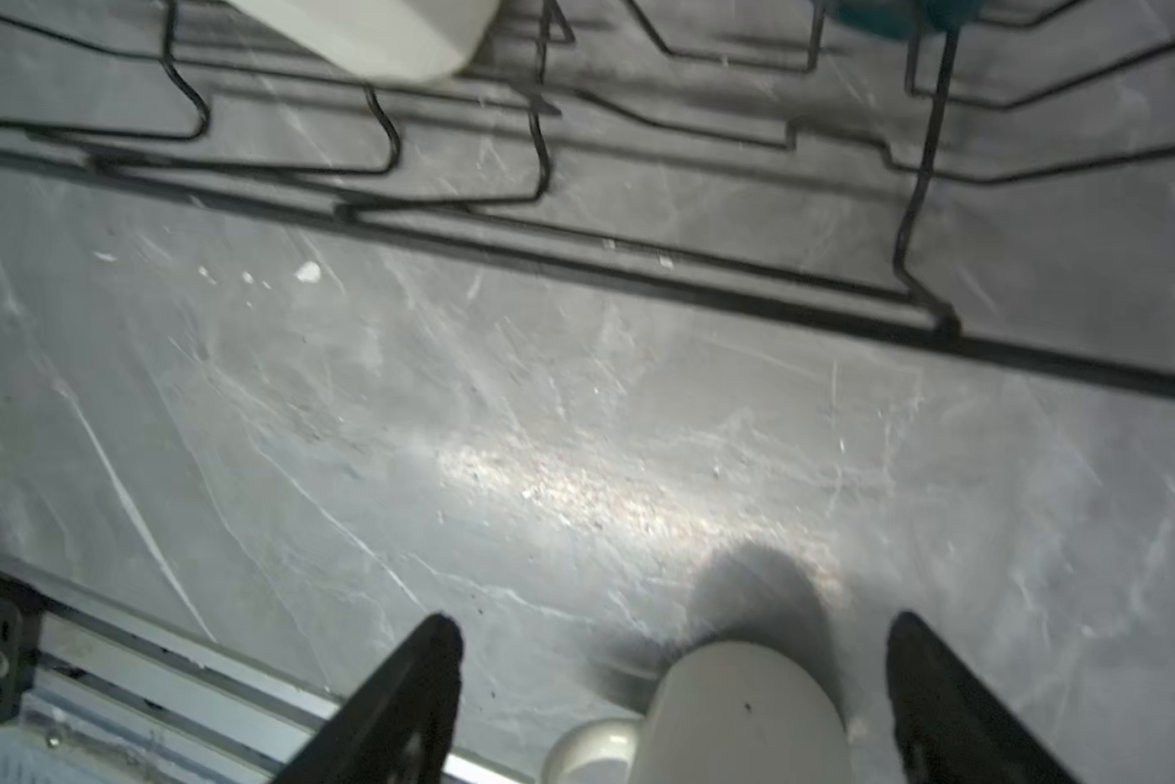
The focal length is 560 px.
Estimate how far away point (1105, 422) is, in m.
0.206
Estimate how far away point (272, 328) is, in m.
0.278
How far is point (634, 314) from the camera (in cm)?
24.0
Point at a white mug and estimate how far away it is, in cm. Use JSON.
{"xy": [737, 750], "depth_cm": 17.7}
